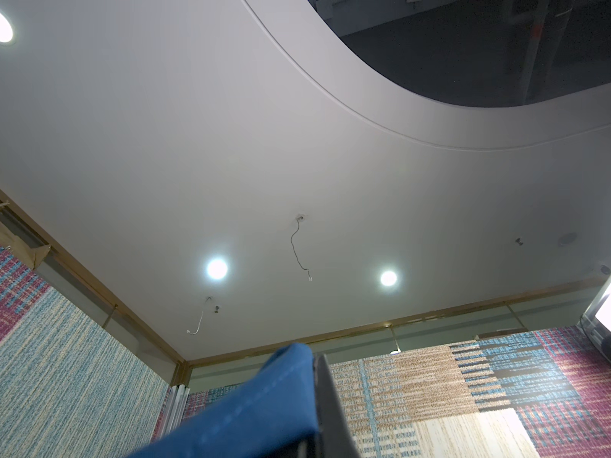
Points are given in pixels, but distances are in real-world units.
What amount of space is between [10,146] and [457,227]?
110.54 inches

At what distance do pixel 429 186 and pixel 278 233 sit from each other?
1067mm

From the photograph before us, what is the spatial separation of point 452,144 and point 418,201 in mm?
388

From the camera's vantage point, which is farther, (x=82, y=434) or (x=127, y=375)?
(x=127, y=375)

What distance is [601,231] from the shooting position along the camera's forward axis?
1.966 meters

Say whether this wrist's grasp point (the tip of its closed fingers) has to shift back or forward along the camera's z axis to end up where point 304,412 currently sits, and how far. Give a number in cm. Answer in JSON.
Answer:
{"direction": "back", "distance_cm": 2.1}

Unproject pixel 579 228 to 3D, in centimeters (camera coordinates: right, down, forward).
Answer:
(211.8, -0.3, 193.5)

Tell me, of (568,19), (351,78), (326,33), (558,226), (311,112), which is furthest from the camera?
(558,226)

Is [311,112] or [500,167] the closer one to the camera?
[311,112]

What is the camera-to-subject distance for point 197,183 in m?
1.595

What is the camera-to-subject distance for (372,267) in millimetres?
2092

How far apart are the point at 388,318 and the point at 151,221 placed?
85.59 inches

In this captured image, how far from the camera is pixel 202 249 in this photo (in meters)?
1.904

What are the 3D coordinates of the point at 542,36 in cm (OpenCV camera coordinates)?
(144.8, -110.2, 150.6)

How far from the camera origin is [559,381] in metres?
0.525

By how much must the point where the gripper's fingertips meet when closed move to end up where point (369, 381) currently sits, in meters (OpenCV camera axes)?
(0.148, 0.283, 0.510)

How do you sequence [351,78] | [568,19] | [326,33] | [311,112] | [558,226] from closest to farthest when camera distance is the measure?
[326,33] → [351,78] → [311,112] → [568,19] → [558,226]

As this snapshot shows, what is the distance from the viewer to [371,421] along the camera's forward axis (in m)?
0.551

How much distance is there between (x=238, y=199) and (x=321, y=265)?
0.813 m

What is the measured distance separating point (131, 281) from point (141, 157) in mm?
1062

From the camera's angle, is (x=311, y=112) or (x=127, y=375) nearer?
(x=127, y=375)

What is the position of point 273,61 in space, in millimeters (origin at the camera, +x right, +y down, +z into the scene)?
(-155, -764, 1232)

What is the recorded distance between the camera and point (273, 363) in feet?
0.275

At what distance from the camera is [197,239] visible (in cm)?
185.1

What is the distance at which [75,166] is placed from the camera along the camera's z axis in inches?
59.37

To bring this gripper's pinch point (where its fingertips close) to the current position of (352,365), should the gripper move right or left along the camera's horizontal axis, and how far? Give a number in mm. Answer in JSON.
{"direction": "right", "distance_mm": 114}

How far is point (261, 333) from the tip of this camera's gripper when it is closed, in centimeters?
266.3
